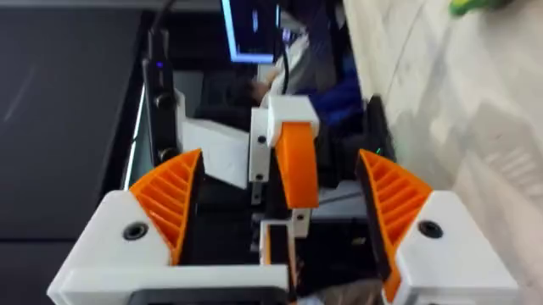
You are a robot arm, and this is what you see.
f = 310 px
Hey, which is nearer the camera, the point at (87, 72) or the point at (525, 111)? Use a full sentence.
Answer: Comparing the point at (87, 72) with the point at (525, 111), the nearer to the camera is the point at (525, 111).
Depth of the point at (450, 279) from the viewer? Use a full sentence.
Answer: The distance between the lens and the point at (450, 279) is 0.09 m.
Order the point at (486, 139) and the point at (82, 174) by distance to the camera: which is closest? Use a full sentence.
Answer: In the comparison between the point at (486, 139) and the point at (82, 174), the closer to the camera is the point at (486, 139).
